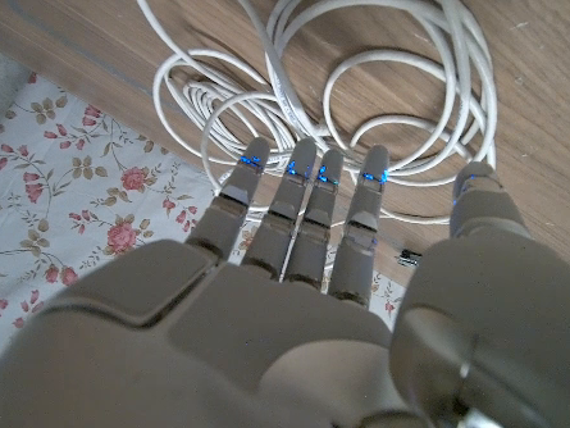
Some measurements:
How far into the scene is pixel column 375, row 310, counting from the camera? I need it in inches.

approx. 28.6 inches

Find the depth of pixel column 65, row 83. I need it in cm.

approx. 60.0 centimeters

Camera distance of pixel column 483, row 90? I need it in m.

approx. 0.154 meters

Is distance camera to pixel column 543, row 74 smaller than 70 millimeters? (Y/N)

N

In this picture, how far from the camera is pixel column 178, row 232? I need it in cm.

approx. 67.6 centimeters

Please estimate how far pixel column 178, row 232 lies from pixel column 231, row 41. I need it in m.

approx. 0.505 meters

